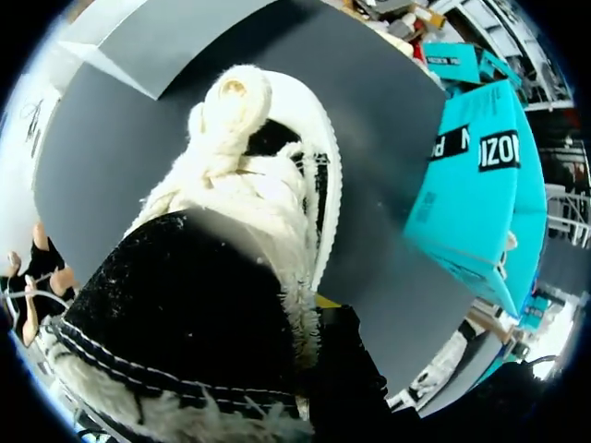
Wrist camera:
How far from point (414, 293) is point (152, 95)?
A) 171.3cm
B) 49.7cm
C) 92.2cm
B
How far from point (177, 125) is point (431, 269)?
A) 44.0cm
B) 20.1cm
A
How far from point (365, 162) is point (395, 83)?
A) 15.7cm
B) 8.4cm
A
